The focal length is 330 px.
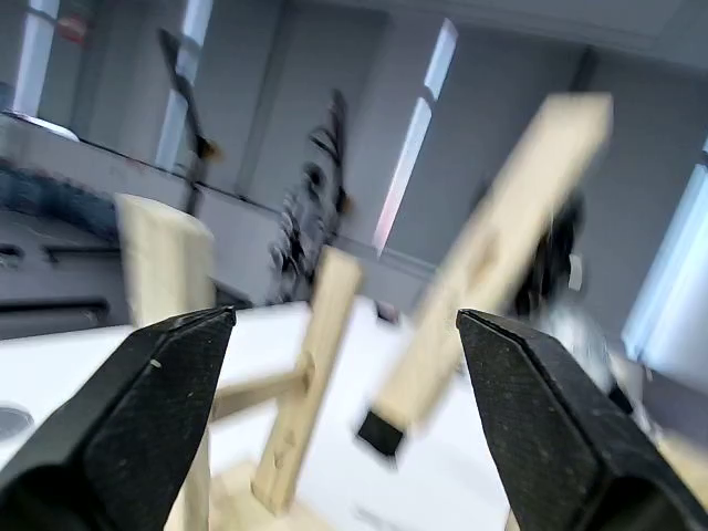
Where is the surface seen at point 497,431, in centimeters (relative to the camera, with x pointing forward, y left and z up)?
(7.6, -3.2, -3.2)

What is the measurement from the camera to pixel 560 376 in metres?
0.061

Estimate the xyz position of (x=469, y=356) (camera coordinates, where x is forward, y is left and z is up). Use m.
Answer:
(0.093, -0.032, -0.019)

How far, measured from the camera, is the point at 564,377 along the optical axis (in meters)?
0.061

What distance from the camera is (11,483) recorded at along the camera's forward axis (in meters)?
0.040

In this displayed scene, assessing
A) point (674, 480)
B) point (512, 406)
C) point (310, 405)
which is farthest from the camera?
point (310, 405)

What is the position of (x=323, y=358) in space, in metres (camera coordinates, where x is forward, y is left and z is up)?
(0.281, 0.025, -0.058)

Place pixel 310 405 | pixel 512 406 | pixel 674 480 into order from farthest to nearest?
pixel 310 405 > pixel 512 406 > pixel 674 480

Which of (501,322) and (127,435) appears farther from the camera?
(501,322)

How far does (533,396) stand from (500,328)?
0.019 metres

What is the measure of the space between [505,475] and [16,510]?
0.272 ft

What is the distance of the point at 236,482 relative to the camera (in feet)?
1.065

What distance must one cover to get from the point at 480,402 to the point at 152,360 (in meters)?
0.075

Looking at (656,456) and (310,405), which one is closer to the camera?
(656,456)

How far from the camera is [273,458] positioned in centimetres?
29.5

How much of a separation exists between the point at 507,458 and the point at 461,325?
0.125 feet

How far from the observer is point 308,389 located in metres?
0.283

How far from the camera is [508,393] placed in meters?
0.071

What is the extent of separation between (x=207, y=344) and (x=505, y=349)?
7.1cm

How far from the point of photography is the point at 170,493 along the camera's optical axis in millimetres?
69

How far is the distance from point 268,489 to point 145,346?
290mm

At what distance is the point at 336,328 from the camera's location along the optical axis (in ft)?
0.918

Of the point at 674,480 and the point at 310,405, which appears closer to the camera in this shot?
the point at 674,480
